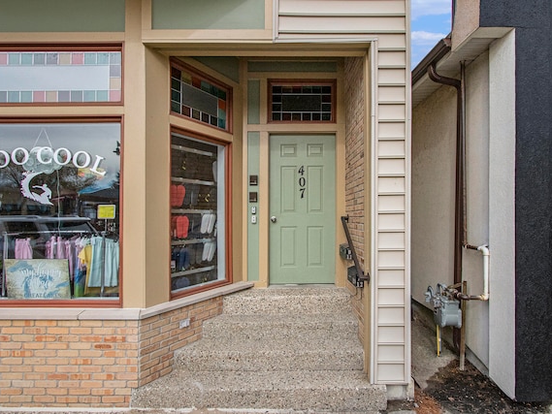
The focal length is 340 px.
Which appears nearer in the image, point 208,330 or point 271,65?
point 208,330

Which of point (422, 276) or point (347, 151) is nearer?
point (347, 151)

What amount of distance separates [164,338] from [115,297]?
568 mm

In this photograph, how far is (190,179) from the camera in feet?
11.7

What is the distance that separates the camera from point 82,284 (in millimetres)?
3061

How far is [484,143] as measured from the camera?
10.6 feet

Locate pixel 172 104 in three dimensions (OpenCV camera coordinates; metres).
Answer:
(-1.00, -0.99, 3.27)

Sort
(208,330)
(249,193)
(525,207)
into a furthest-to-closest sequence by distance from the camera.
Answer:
(249,193)
(208,330)
(525,207)

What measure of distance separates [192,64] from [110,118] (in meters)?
1.01

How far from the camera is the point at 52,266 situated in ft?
10.0

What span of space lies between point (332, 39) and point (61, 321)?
3.36 meters

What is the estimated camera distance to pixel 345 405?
2755mm

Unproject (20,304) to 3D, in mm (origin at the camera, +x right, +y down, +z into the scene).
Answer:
(-2217, 852, 2986)

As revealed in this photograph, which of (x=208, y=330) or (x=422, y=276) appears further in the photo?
(x=422, y=276)

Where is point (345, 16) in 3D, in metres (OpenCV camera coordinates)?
(0.61, -1.67, 2.92)

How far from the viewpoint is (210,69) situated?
3.64 meters

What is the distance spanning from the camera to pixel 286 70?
4056mm

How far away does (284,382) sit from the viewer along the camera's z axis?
285cm

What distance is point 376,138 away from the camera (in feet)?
9.48

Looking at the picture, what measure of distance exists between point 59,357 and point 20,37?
2.75m

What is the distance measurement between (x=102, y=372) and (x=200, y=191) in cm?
187

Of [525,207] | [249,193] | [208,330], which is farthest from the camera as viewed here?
[249,193]

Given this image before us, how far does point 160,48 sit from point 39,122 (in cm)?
125
